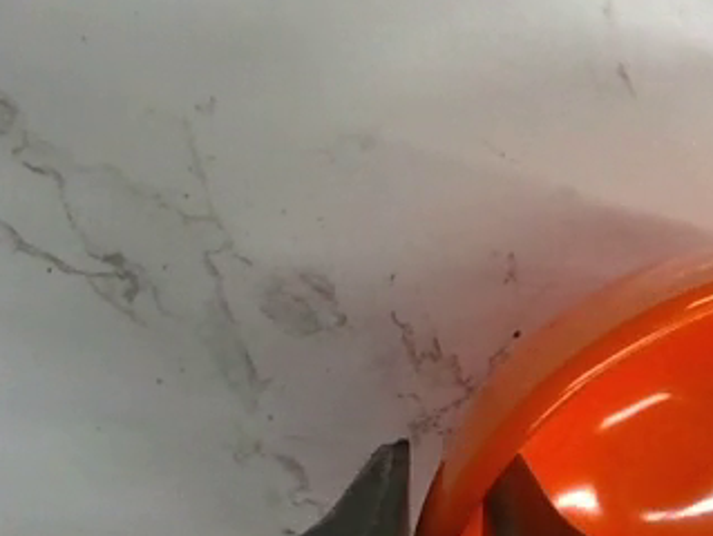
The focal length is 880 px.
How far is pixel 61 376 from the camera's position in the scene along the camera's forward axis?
16.0cm

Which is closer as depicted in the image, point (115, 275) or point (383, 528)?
point (383, 528)

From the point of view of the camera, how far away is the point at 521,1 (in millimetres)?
143

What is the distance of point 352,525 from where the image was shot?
0.10 m

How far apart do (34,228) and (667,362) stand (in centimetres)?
10.9

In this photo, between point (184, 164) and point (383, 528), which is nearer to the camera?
point (383, 528)

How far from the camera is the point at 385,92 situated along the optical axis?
147 mm

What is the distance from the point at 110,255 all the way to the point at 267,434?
42 mm

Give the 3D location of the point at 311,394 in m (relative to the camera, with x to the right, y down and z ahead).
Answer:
(-0.008, 0.023, 0.162)

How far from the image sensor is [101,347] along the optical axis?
159mm

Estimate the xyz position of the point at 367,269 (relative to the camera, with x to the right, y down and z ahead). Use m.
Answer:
(0.002, 0.000, 0.155)

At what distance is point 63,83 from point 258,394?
61 mm

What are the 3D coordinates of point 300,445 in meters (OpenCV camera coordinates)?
(-0.010, 0.034, 0.165)

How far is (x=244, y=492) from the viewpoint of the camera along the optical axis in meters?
0.17

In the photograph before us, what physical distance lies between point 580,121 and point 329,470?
0.08 metres

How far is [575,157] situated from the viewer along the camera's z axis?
15.0cm

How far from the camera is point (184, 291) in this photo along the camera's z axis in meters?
0.16

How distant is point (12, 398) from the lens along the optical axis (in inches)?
6.35

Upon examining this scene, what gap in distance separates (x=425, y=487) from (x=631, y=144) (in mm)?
75

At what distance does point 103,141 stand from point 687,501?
12.1 cm

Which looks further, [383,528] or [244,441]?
[244,441]
